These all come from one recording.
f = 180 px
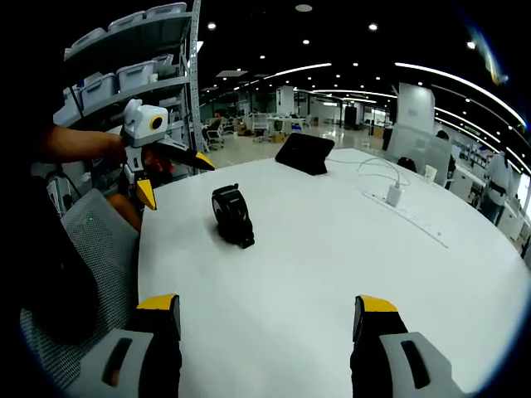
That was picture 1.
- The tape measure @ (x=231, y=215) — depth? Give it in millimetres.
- 278 millimetres
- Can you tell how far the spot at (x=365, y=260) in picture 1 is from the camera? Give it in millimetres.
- 258 millimetres
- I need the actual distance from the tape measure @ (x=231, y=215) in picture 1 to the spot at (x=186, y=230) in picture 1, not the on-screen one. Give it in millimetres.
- 133 millimetres
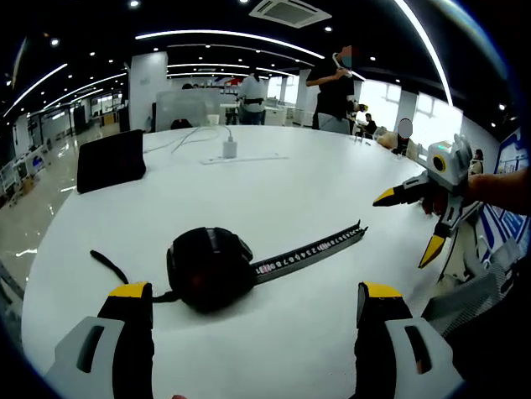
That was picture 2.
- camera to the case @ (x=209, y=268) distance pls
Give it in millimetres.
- 139 millimetres
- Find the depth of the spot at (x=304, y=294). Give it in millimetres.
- 202 millimetres
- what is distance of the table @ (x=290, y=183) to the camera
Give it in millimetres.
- 454 millimetres
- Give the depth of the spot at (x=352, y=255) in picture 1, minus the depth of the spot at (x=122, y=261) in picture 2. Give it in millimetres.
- 78 millimetres
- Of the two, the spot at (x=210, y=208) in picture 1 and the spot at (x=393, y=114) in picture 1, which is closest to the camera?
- the spot at (x=210, y=208) in picture 1
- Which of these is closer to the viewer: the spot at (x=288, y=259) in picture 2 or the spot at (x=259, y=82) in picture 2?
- the spot at (x=288, y=259) in picture 2
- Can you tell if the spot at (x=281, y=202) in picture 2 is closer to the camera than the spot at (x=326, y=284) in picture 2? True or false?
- false
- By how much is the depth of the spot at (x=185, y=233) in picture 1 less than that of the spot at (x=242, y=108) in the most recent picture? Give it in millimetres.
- 2587 millimetres
